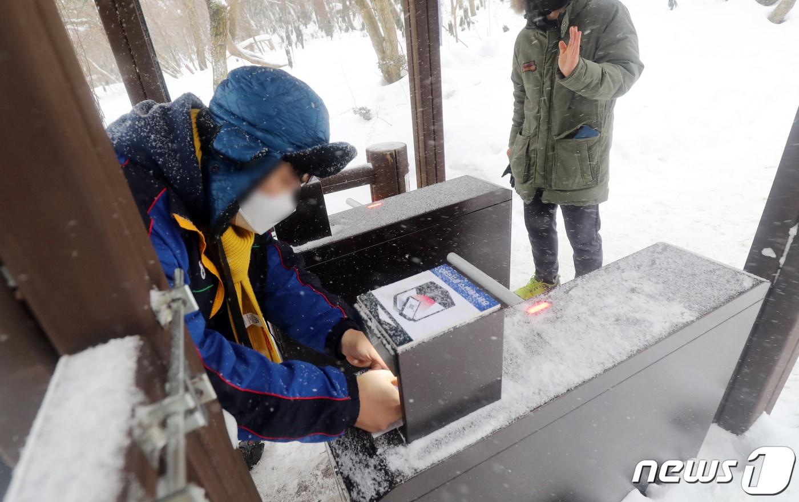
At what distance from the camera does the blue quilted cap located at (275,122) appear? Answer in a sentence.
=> It's about 0.933m away.
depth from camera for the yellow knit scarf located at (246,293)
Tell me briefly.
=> Depth: 1.109m.
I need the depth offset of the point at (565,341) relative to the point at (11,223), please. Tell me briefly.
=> Around 0.623m deeper.
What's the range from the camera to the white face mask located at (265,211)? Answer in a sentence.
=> It's roughly 1.028m from the lens.
